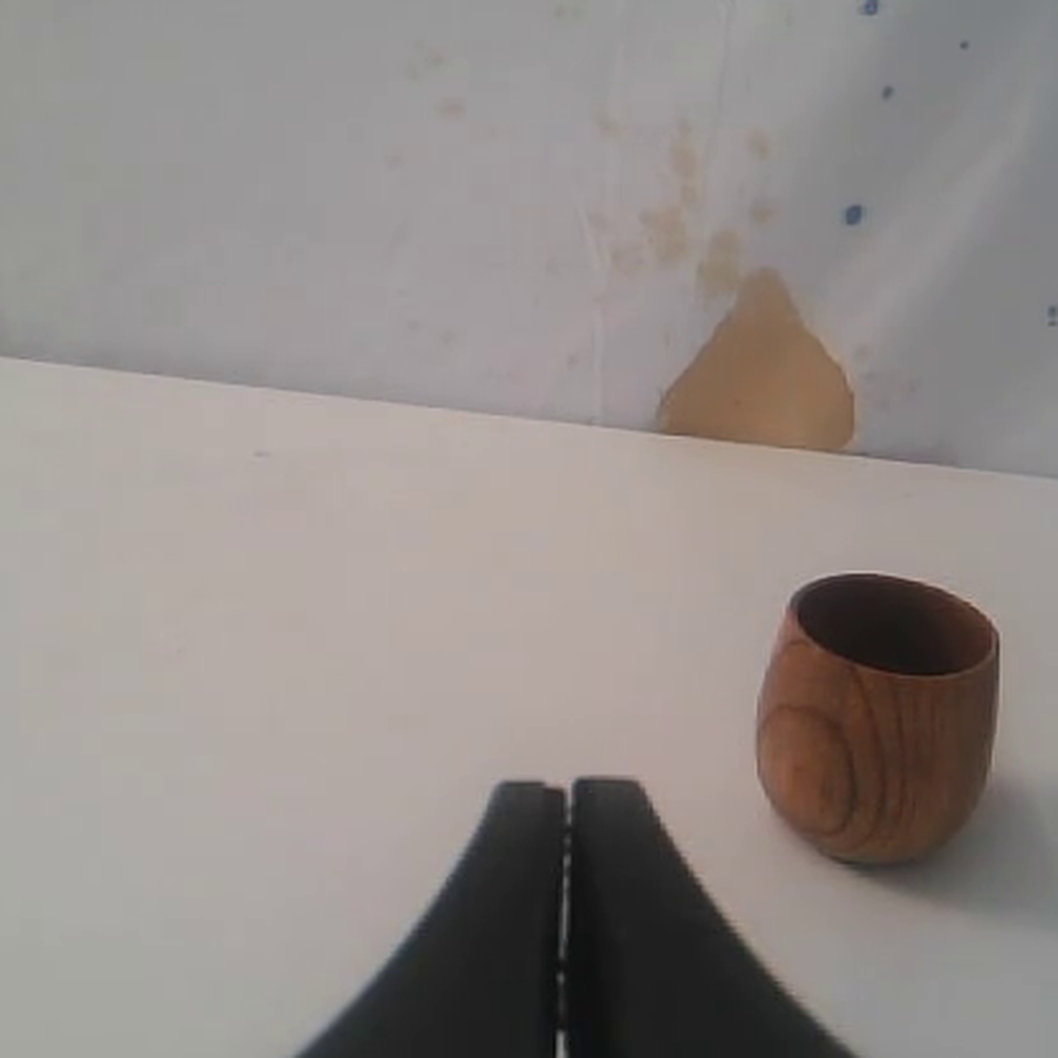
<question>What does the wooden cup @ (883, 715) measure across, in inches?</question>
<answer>The wooden cup @ (883, 715): about 2.4 inches.</answer>
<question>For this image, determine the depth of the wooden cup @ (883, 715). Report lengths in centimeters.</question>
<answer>That's 30.6 centimeters.</answer>
